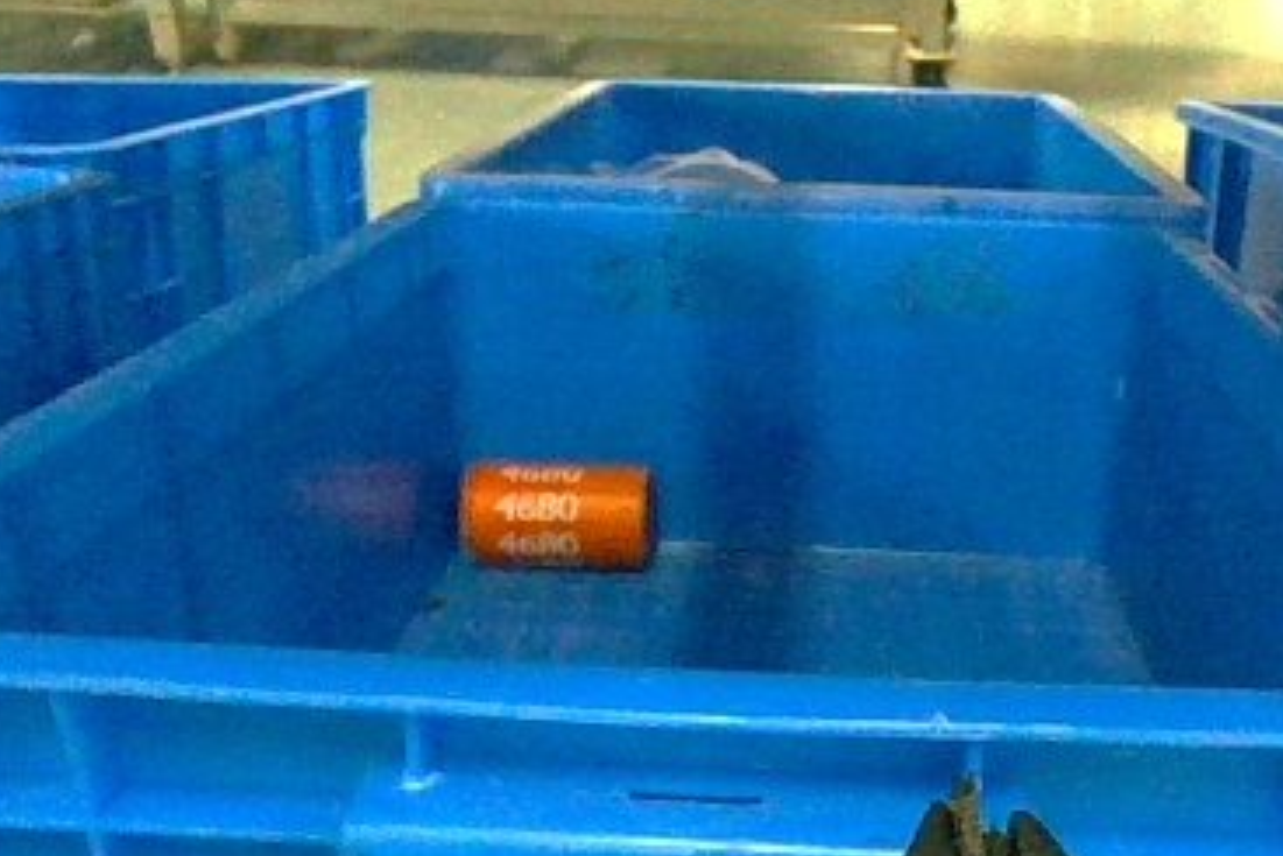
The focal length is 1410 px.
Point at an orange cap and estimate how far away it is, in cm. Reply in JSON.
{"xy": [529, 515], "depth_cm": 58.9}
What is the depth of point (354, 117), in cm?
98.7
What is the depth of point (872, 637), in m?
0.574
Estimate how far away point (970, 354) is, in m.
0.599
